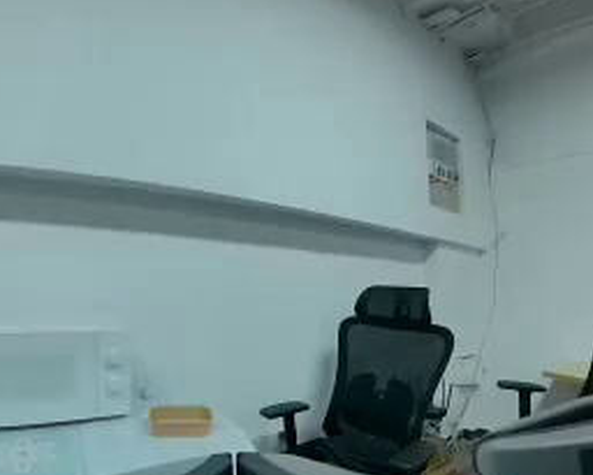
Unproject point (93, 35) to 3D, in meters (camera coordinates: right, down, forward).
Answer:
(-0.675, -0.741, 1.034)

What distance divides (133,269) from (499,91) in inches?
122.73

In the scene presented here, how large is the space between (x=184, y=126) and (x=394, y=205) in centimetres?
120.0

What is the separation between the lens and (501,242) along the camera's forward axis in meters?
2.605

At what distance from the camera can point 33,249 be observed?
973 millimetres

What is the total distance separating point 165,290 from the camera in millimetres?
1255

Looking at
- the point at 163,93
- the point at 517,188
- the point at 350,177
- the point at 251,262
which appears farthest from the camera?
the point at 517,188

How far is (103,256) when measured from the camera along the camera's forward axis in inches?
44.13

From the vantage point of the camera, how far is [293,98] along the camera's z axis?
5.127ft

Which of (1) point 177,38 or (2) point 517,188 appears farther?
(2) point 517,188

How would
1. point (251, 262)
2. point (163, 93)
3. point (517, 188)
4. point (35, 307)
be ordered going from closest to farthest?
1. point (35, 307)
2. point (163, 93)
3. point (251, 262)
4. point (517, 188)

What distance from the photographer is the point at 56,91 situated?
943 millimetres

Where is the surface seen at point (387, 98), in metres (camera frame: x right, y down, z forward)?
(0.540, -0.805, 2.018)

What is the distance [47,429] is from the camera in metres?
0.637

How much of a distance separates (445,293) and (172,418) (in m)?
2.035

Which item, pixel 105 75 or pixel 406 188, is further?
pixel 406 188

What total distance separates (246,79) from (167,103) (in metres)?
0.381

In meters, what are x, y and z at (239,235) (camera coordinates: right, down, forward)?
(-0.240, -0.013, 1.483)

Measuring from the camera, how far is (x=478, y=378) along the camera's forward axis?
8.108ft

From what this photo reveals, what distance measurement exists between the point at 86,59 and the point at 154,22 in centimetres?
32.1

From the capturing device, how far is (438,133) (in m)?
2.381

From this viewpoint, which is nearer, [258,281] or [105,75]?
[105,75]

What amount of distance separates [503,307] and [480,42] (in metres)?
2.066
